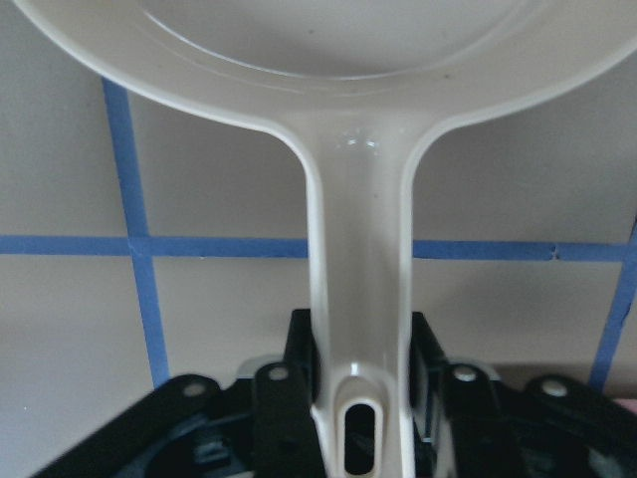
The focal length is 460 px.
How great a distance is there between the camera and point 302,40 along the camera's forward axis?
0.174m

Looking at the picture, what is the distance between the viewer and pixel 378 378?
14.5 centimetres

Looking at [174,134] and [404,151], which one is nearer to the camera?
[404,151]

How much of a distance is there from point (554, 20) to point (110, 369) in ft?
0.841

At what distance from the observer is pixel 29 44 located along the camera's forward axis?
7.54 inches

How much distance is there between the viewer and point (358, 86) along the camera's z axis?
0.570 ft

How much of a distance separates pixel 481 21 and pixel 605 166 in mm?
92

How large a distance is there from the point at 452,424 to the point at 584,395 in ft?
0.114

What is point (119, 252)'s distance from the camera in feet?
0.726

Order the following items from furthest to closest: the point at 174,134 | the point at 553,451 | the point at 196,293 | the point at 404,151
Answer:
the point at 196,293 → the point at 174,134 → the point at 404,151 → the point at 553,451

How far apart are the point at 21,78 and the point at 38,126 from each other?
21mm

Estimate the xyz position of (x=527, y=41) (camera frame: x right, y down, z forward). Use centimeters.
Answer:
(7.2, -6.9, 16.1)

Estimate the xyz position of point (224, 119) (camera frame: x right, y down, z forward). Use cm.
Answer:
(-2.9, -3.5, 13.7)

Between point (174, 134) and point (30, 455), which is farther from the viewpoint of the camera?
point (30, 455)

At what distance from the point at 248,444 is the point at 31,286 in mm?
180

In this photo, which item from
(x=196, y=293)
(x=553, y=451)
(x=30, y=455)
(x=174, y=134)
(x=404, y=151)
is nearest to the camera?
(x=553, y=451)

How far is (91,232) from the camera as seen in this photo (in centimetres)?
21.8

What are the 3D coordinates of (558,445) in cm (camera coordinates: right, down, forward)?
(5.2, 4.5, 10.0)

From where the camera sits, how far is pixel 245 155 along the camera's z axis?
0.676ft

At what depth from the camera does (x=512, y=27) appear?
0.549 ft

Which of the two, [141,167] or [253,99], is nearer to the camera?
[253,99]

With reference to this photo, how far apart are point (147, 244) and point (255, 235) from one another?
0.052 metres

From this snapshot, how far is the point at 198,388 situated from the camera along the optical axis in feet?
0.334
